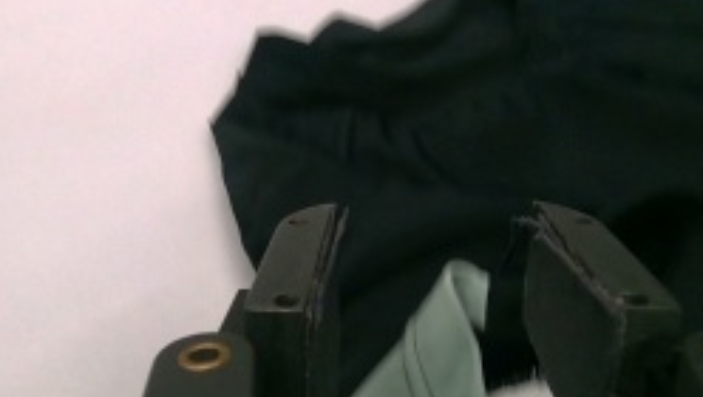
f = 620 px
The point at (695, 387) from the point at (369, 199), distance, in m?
0.144 m
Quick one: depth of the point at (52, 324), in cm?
19.3 cm
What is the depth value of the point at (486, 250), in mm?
176 mm
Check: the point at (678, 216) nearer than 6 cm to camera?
no
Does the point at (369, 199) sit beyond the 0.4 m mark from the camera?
no
